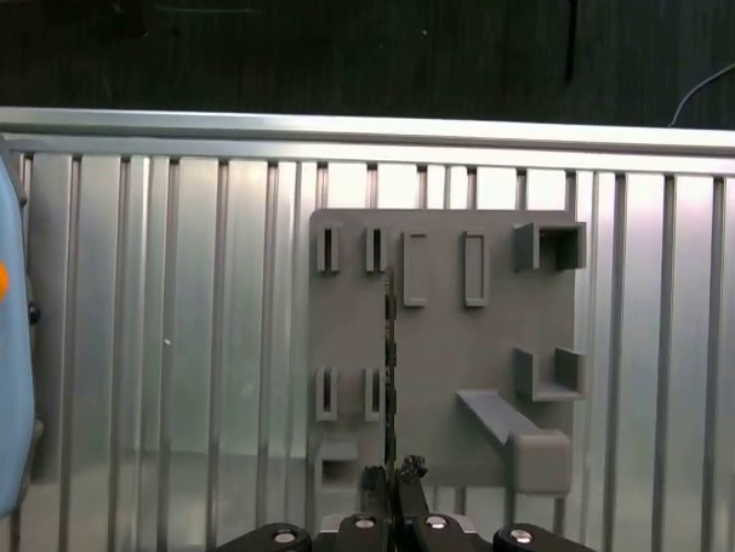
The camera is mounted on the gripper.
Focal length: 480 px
Taking 90 centimeters as the threshold, is the fixture plate at 439,352 beyond it from the camera?
=> no
Camera-to-point 366,131 range in cm? Round it.
=> 38 centimeters, roughly.
Camera-to-point 35,407 range in cm? Round it.
=> It's about 37 centimeters away.
What depth does the camera see point 499,94 at in cm? Round it.
=> That's 120 centimeters.
Point 157,301 and point 689,13: which is further from the camera?
=> It's point 689,13.
Which is closer to the camera if you compare point 511,409 and point 437,206?
=> Point 511,409 is closest.
